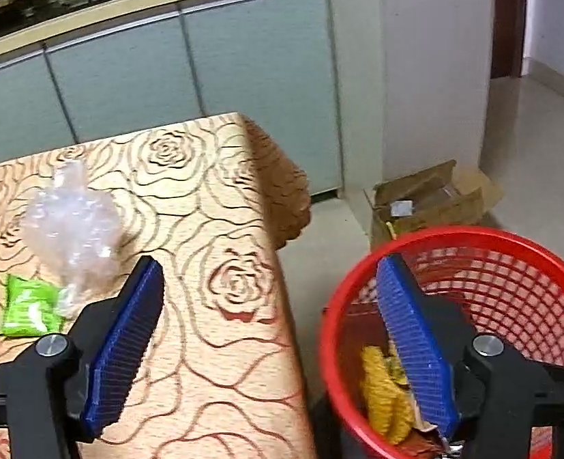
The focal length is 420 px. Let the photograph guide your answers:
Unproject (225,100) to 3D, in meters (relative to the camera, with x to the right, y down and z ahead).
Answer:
(-0.150, -0.339, 1.067)

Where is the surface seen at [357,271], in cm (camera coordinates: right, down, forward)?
(5.5, 3.2, 30.8)

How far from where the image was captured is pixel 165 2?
0.864m

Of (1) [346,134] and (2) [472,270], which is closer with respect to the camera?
(2) [472,270]

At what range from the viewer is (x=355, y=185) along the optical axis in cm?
124.7

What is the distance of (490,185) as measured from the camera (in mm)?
987

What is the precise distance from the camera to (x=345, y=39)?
0.959 metres

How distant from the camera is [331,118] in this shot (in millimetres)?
1193

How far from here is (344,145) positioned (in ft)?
4.068

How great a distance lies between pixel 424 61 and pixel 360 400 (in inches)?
30.78

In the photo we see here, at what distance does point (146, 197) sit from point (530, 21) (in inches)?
89.77

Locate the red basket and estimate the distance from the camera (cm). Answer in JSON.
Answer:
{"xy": [500, 279], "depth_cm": 32.6}

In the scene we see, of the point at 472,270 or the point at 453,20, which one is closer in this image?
the point at 472,270

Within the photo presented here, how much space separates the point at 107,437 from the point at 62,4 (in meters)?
1.167

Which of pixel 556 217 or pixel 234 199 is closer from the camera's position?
pixel 234 199

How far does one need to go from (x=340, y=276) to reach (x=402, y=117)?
0.481m

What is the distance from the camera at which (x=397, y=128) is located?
947mm

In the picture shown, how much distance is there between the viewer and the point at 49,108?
37.09 inches
